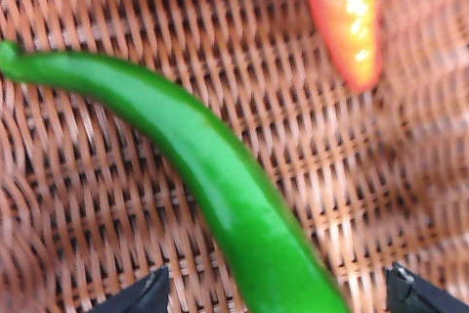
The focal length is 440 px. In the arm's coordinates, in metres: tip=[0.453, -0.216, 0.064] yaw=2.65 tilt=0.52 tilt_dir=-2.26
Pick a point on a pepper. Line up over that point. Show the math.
Pepper: pixel (242, 220)
Where the gripper would land: (277, 279)
Gap right in the picture ~ -0.011 m
Gap up in the picture ~ 0.018 m
Picture right, in the arm's axes = (cos(yaw), sin(yaw)) = (cos(2.65), sin(2.65)) = (-0.882, 0.472)
Picture up, in the arm's axes = (-sin(yaw), cos(yaw)) = (-0.472, -0.882)
Move = gap right * picture right + gap up * picture up = -0.011 * (-0.882, 0.472) + 0.018 * (-0.472, -0.882) = (0.001, -0.021) m
Goal = tip + move = (0.453, -0.216) + (0.001, -0.021) = (0.454, -0.237) m
Length of the move = sqrt(0.001**2 + (-0.021)**2) = 0.021 m
Lined up before the move (within 0.02 m)? 0.021 >= 0.02, so no
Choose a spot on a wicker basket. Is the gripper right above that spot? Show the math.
Wicker basket: pixel (78, 208)
Where the gripper would land: (277, 279)
Gap right in the picture ~ -0.071 m
Gap up in the picture ~ 0.026 m
Picture right, in the arm's axes = (cos(yaw), sin(yaw)) = (cos(2.65), sin(2.65)) = (-0.882, 0.472)
Picture up, in the arm's axes = (-sin(yaw), cos(yaw)) = (-0.472, -0.882)
Move = gap right * picture right + gap up * picture up = -0.071 * (-0.882, 0.472) + 0.026 * (-0.472, -0.882) = (0.050, -0.056) m
Goal = tip + move = (0.453, -0.216) + (0.050, -0.056) = (0.503, -0.272) m
Length of the move = sqrt(0.050**2 + (-0.056)**2) = 0.075 m
Lined up (within 0.02 m)? 0.075 >= 0.02, so no
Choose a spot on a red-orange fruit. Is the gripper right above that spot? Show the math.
Red-orange fruit: pixel (345, 13)
Where the gripper would land: (277, 279)
Gap right in the picture ~ 0.025 m
Gap up in the picture ~ 0.091 m
Picture right, in the arm's axes = (cos(yaw), sin(yaw)) = (cos(2.65), sin(2.65)) = (-0.882, 0.472)
Picture up, in the arm's axes = (-sin(yaw), cos(yaw)) = (-0.472, -0.882)
Move = gap right * picture right + gap up * picture up = 0.025 * (-0.882, 0.472) + 0.091 * (-0.472, -0.882) = (-0.065, -0.068) m
Goal = tip + move = (0.453, -0.216) + (-0.065, -0.068) = (0.388, -0.284) m
Length of the move = sqrt((-0.065)**2 + (-0.068)**2) = 0.094 m
Lined up (within 0.02 m)? 0.094 >= 0.02, so no
